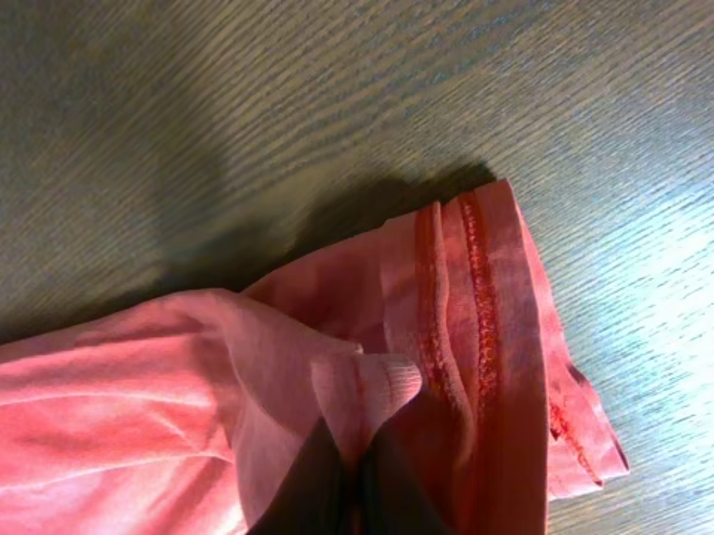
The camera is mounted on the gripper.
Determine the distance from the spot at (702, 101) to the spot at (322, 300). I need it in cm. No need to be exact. 15 centimetres
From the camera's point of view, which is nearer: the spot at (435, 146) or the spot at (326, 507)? The spot at (326, 507)
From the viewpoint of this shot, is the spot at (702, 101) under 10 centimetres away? No
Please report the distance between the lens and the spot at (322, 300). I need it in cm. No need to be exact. 19 centimetres
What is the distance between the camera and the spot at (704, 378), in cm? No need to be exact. 19 centimetres
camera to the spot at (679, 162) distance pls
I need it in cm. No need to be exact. 17 centimetres
